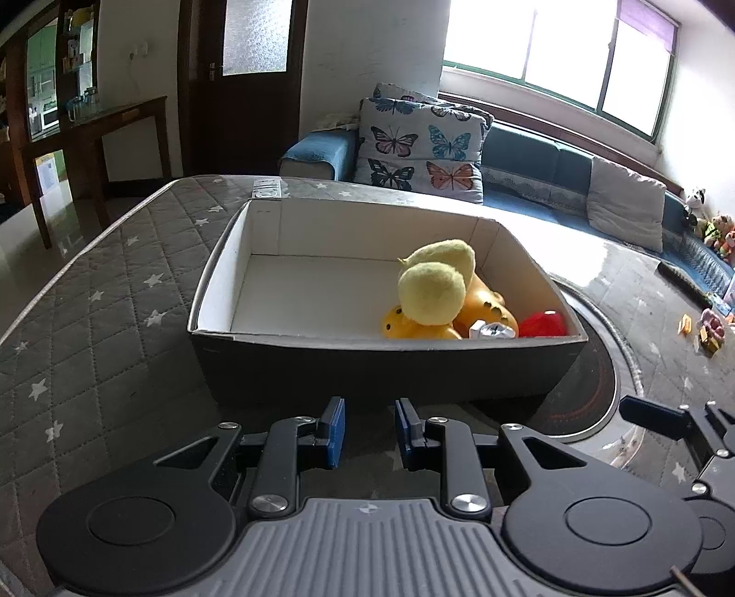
Input: What's the z-distance of the spot at (376,34) from the camera?
Output: The depth of the spot at (376,34) is 1348 millimetres.
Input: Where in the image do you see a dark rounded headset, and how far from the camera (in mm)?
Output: I don't see the dark rounded headset anywhere in the frame.
Input: Give a pixel on the dark cardboard box, and its distance along the optical axis in mm.
Output: (367,367), 201 millimetres
Input: The spot at (229,380) or the spot at (495,260), which one's closer?
Output: Between the spot at (495,260) and the spot at (229,380), the one more in the foreground is the spot at (229,380).
Input: Give a pixel on an orange toy, and its distance along the optical axis in mm.
Output: (486,307), 256 millimetres
